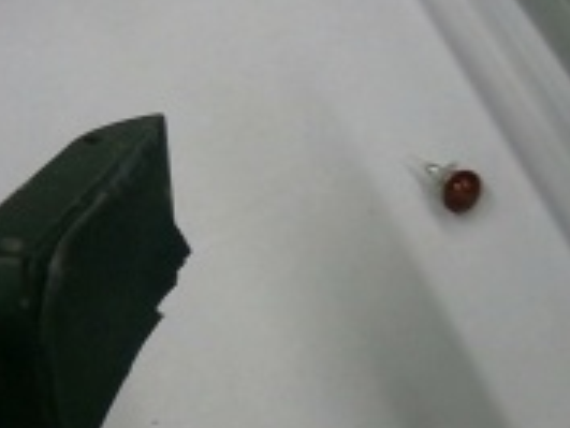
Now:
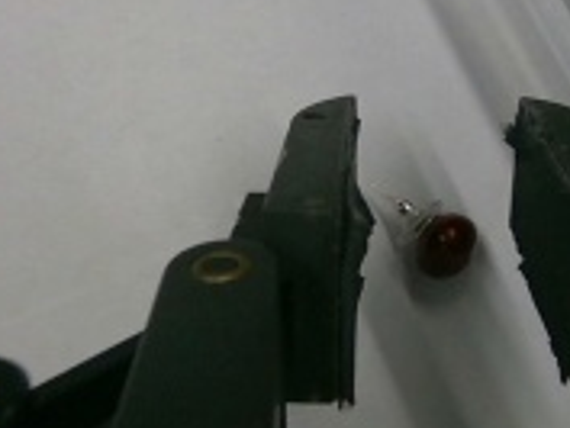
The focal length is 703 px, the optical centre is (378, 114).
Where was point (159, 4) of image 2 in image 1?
[259, 48]
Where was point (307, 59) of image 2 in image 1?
[362, 78]
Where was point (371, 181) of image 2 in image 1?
[411, 155]
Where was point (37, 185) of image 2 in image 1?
[189, 170]
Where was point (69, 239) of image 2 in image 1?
[213, 203]
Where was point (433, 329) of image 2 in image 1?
[457, 247]
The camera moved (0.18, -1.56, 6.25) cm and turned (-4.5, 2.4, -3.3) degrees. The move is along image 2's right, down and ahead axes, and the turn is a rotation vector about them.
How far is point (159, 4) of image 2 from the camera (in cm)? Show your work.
In image 1: (259, 48)
Lens distortion: small
Corrected for the turn = (259, 48) rotated by (4.5, -2.4, 3.3) degrees = (233, -17)
Shift in x = 233 − 159 = 74 px
Pixels from centre = 233 − 378 = -145 px
Depth = (focal length × move right − pixels from centre × move ahead) ÷ shift = (703 × 0.18 − (-145) × 6.25) ÷ 74 = (126.54 − (-906.25)) ÷ 74 = 1032.79 ÷ 74 = 14.0 cm
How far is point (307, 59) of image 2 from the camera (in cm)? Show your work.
In image 1: (362, 78)
Lens distortion: small
Corrected for the turn = (362, 78) rotated by (4.5, -2.4, 3.3) degrees = (336, 20)
Shift in y = 20 − 59 = -39 px
Pixels from centre = 20 − 114 = -94 px
Depth = (focal length × move down − pixels from centre × move ahead) ÷ shift = (703 × (-1.56) − (-94) × 6.25) ÷ (-39) = (-1096.68 − (-587.5)) ÷ (-39) = -509.18 ÷ (-39) = 13.1 cm
